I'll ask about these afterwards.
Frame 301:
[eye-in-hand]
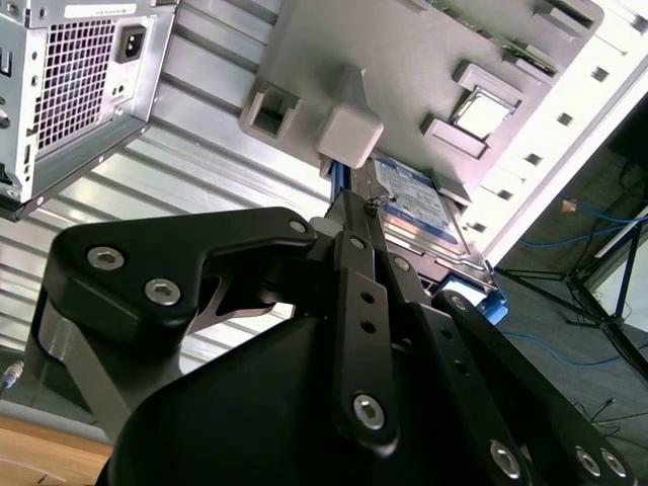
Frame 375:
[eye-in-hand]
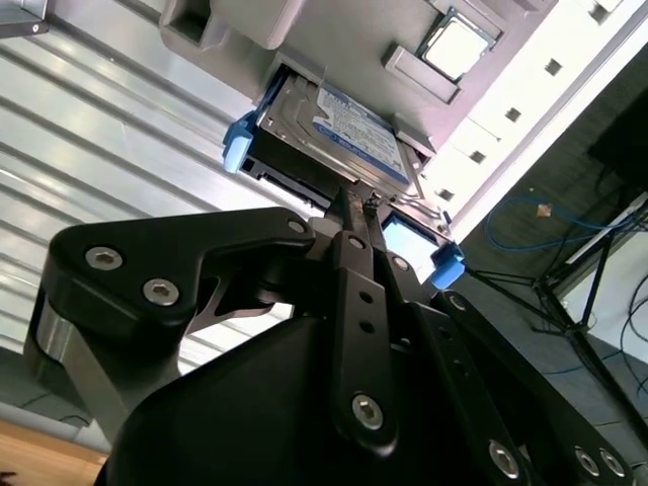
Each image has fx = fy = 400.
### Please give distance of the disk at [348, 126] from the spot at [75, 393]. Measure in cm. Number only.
18.5

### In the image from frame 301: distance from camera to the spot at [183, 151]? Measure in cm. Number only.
36.6

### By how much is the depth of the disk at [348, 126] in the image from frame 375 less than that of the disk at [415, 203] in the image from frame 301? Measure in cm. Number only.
6.3

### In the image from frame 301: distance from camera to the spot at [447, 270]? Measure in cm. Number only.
23.7

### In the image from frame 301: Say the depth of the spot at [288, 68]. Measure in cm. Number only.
32.0

